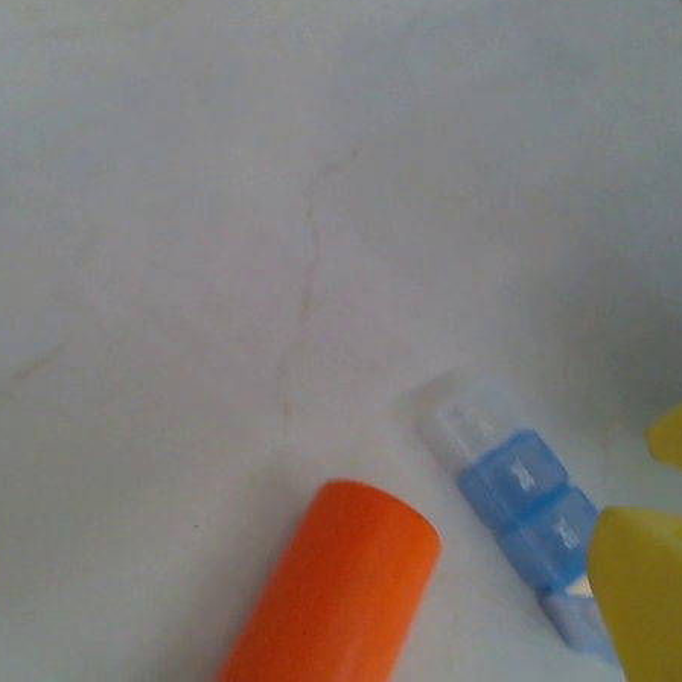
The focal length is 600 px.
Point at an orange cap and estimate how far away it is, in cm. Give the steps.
Location: (329, 621)
Edges: (275, 573), (404, 641)
Span in the image = sqrt((404 - 275)^2 + (641 - 573)^2) = 146 px
Real span ≈ 4.8 cm
Depth = focal length * real span / span in the image = 600 * 4.8 / 146 = 19.7 cm
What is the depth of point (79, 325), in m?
0.283
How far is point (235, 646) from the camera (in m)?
0.203
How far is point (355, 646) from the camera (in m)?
0.186
